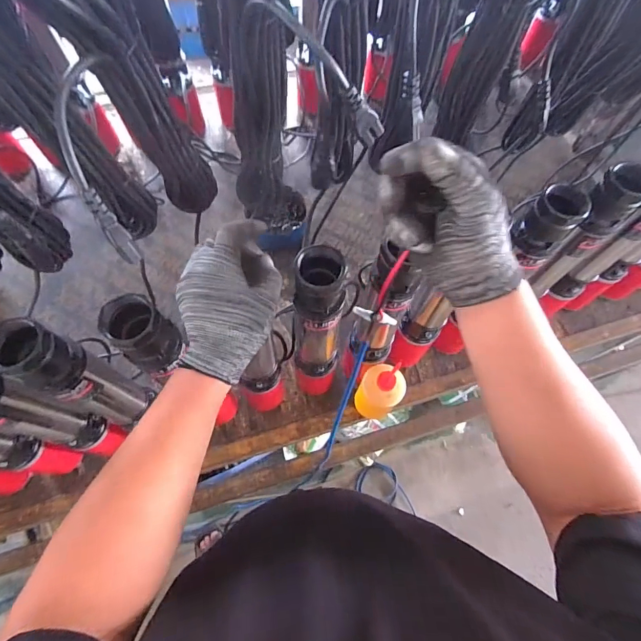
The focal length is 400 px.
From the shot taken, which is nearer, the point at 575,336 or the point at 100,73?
the point at 100,73

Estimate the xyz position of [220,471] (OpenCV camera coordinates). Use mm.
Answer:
(-349, 527, 1386)

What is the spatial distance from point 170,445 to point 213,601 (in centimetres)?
12.7

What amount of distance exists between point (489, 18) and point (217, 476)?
1.357 m

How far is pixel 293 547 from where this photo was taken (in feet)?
1.223

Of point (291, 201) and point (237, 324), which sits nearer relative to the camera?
point (237, 324)

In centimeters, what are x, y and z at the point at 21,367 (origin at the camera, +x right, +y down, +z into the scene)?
(-28.5, 4.5, 37.9)

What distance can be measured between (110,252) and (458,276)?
0.852 meters

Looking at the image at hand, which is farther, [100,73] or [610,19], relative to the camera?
[610,19]

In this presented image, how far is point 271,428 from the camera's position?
788 millimetres

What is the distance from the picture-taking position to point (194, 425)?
1.211 feet

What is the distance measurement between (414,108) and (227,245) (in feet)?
0.742

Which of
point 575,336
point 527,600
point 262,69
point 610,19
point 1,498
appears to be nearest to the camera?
point 527,600

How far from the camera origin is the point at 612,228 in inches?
20.64

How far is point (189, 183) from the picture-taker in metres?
0.511

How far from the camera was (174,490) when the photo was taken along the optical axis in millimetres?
356

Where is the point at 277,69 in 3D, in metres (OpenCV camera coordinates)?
(-0.042, -0.244, 0.388)

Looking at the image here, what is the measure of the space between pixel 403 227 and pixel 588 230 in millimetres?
370

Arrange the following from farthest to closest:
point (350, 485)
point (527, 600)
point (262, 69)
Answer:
1. point (350, 485)
2. point (262, 69)
3. point (527, 600)

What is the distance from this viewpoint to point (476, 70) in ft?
1.546

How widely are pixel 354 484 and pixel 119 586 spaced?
1.241 meters

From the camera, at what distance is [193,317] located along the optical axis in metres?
0.376

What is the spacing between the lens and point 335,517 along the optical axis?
16.90 inches
